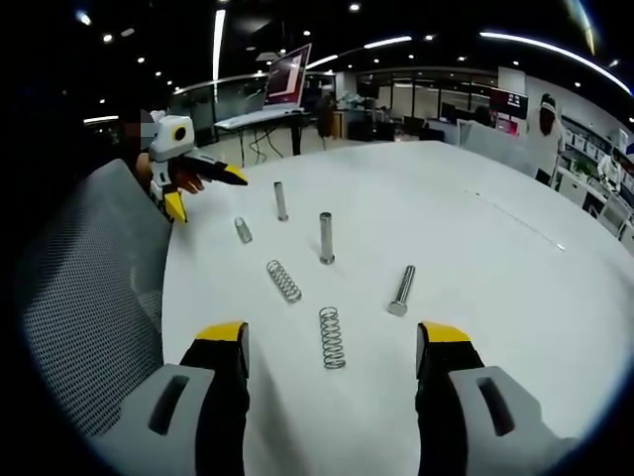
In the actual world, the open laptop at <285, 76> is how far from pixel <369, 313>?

33.1 inches

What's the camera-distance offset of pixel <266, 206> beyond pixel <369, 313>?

7.4 inches

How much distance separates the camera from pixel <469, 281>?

7.4 inches

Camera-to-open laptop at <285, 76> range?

24.9 inches

